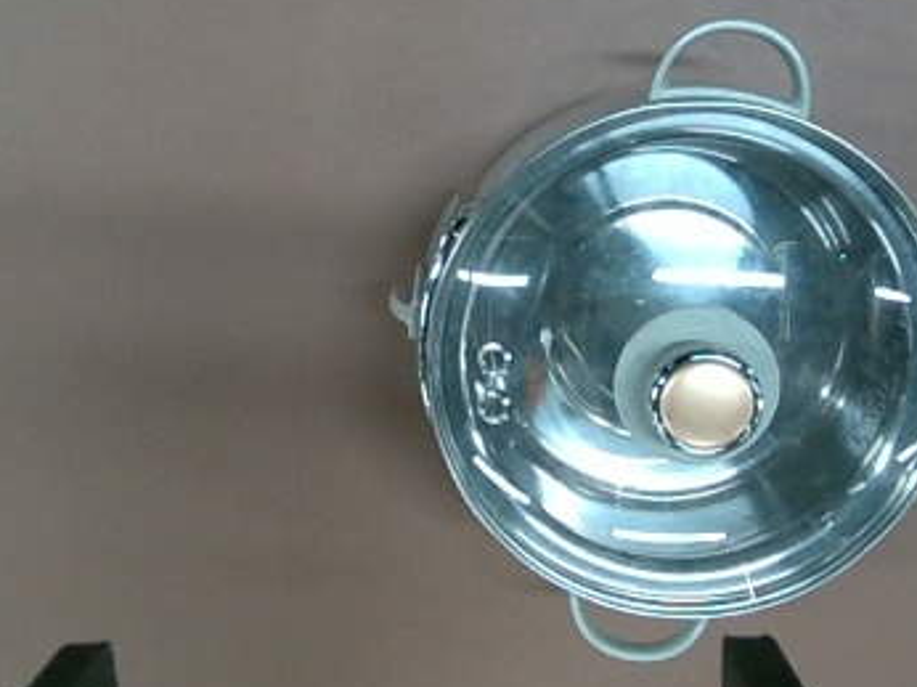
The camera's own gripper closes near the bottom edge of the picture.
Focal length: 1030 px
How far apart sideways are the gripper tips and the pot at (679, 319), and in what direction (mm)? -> right: 94
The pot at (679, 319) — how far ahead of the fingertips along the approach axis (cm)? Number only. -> 27
